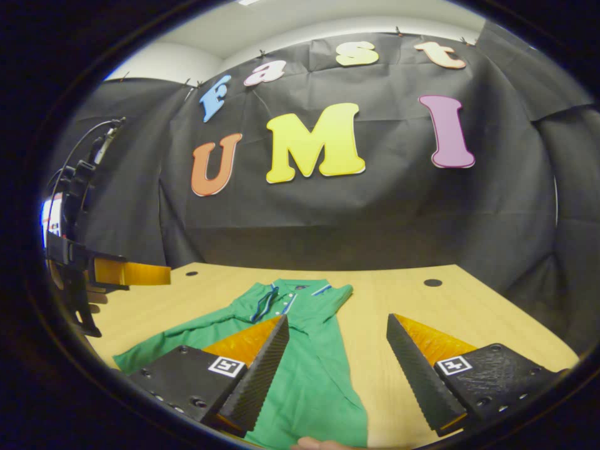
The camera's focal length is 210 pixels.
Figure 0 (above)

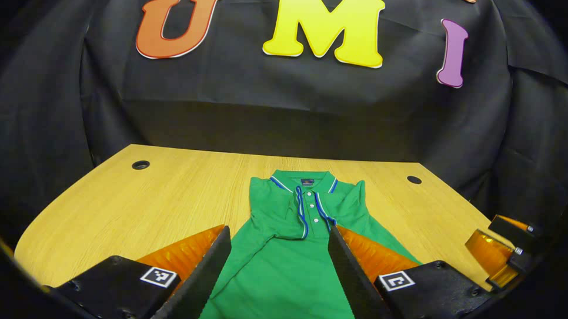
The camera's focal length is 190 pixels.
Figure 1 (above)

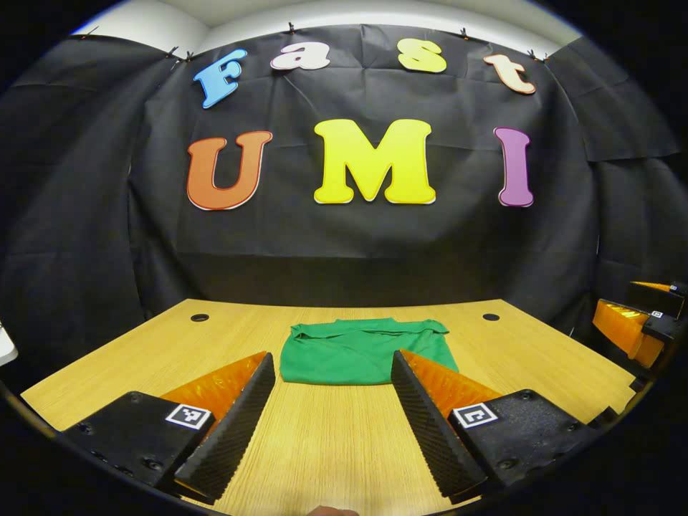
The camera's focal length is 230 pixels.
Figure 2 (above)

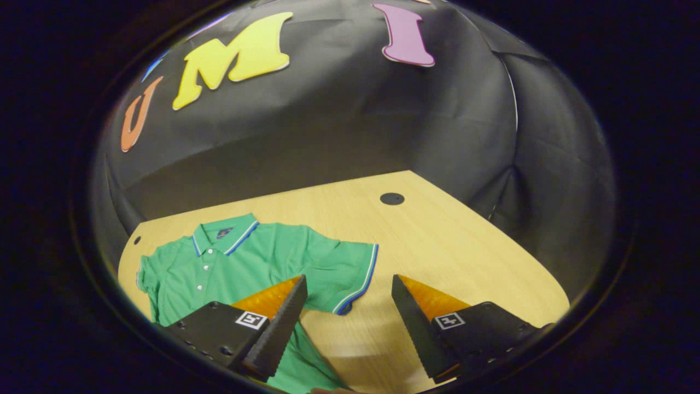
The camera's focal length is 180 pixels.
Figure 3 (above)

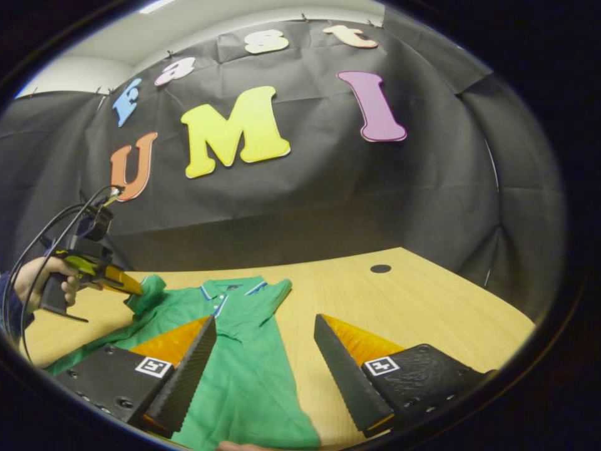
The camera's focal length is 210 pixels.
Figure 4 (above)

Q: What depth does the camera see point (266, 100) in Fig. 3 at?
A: 0.279 metres
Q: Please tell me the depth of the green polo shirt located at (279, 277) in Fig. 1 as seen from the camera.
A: 0.215 metres
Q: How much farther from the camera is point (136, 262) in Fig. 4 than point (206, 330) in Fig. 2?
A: 0.141 metres
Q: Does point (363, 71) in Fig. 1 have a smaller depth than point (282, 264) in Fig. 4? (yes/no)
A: yes
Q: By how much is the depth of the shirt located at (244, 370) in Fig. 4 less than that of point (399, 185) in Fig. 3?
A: 0.241 metres
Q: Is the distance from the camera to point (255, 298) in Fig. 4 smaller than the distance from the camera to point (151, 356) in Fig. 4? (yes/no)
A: no
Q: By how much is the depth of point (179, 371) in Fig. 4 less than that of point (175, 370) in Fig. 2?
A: 0.236 metres
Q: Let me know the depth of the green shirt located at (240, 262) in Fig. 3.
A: 0.215 metres
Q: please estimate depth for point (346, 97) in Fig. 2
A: 0.584 metres
